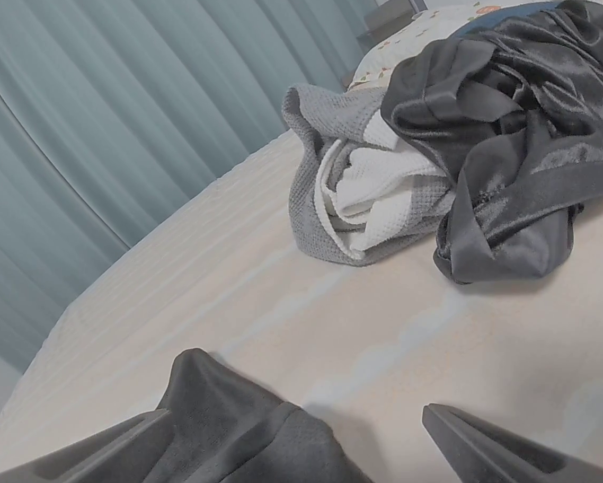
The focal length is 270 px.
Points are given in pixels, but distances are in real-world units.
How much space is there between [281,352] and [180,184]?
4.099 ft

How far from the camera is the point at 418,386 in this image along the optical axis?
0.342 feet

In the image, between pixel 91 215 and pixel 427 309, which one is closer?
pixel 427 309

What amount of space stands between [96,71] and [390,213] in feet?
4.588

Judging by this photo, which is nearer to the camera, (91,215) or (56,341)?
(56,341)

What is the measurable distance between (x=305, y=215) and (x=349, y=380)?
12.0 cm

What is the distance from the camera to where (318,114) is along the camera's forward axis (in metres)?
0.191

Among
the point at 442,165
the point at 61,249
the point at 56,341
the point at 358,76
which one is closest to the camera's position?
the point at 442,165

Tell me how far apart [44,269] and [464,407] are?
186.1cm

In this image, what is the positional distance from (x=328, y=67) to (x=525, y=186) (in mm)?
1401

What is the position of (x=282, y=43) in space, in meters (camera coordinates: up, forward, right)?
(0.897, 1.111, -0.077)

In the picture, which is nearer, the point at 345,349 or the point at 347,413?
the point at 347,413

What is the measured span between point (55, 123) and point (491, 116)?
5.037ft

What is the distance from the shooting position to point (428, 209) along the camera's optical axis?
148mm

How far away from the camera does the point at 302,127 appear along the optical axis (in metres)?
0.215

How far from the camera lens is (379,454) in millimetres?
89

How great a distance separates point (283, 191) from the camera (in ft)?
1.352

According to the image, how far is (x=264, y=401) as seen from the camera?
0.405ft

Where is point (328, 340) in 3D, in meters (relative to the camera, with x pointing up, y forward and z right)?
(-0.057, 0.152, 0.016)

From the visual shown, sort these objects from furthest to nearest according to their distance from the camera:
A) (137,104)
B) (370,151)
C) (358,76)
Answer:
(137,104) > (358,76) > (370,151)

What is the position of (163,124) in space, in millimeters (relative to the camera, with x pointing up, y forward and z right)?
(531, 1098, -602)

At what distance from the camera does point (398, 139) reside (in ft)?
0.483

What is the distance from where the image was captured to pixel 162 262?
0.514 meters
